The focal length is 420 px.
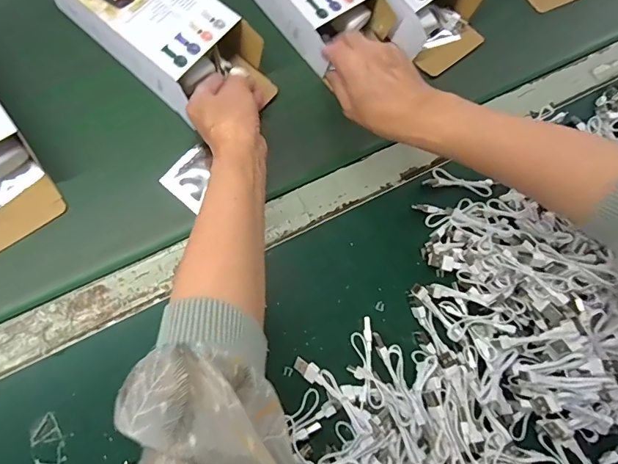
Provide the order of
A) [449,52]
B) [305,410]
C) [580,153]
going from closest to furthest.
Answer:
[580,153]
[305,410]
[449,52]

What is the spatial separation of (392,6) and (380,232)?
0.259 metres

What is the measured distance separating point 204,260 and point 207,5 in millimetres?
284

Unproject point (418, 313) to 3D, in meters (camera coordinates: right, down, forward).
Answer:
(0.102, 0.075, 0.419)

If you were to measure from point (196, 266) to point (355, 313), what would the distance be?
184mm

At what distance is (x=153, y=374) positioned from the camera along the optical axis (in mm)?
237

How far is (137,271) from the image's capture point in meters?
0.392

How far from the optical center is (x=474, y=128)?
0.337 meters

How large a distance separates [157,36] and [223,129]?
153 millimetres

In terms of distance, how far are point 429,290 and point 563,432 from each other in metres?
0.157

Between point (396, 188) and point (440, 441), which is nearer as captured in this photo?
point (440, 441)

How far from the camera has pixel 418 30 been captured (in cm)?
47.6

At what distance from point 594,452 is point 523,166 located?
278 mm

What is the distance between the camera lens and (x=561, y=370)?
1.320ft

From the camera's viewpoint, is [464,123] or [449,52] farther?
[449,52]

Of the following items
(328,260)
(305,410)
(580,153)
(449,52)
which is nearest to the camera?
(580,153)

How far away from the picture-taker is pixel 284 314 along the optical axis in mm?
404

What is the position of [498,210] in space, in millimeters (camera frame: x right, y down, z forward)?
(188, -24, 440)

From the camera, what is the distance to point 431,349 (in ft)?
1.347

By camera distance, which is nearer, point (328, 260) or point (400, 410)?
point (400, 410)

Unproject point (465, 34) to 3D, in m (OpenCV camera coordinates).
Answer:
(0.193, -0.247, 0.522)

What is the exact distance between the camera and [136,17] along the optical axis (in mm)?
400

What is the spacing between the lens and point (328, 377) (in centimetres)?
38.7
